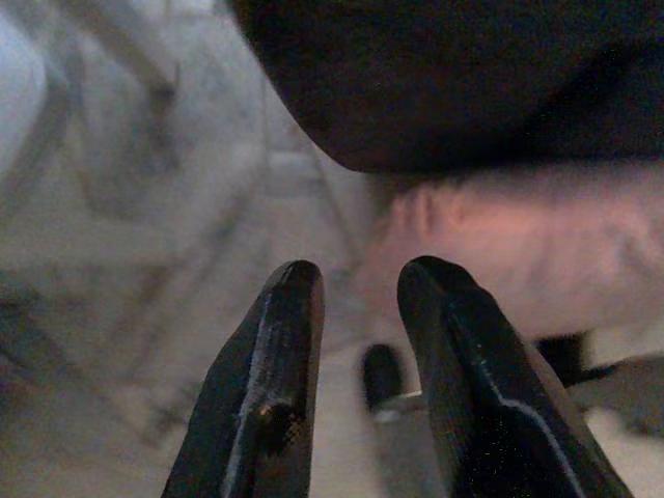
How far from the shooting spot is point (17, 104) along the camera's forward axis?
0.883ft

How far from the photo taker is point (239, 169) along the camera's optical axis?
0.67 m

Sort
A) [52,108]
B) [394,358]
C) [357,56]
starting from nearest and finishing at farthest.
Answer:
1. [357,56]
2. [52,108]
3. [394,358]

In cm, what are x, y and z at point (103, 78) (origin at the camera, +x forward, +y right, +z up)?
(69.9, -39.5, 29.4)

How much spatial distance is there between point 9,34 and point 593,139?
0.42m

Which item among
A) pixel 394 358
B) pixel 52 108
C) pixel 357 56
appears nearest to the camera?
pixel 357 56

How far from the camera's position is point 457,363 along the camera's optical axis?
65 mm

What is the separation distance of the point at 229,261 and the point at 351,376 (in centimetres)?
25.8

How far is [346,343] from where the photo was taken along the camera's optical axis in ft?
2.11

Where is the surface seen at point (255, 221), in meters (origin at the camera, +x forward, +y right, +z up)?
(0.660, -0.128, 0.048)

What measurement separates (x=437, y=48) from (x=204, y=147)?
529 mm

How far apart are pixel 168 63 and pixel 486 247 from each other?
1.966 feet

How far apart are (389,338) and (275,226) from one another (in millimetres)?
247

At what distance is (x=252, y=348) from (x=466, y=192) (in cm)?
29.1

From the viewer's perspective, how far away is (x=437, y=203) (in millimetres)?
314

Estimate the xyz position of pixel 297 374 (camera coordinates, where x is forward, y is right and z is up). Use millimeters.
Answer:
(62, -6, -18)

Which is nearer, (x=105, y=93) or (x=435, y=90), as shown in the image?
(x=435, y=90)

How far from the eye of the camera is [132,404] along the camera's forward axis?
65.5 centimetres

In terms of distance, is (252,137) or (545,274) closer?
(545,274)

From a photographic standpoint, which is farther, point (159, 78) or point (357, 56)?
point (159, 78)

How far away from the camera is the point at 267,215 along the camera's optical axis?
0.66 meters

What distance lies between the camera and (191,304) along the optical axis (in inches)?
25.98

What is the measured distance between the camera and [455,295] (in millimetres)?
74
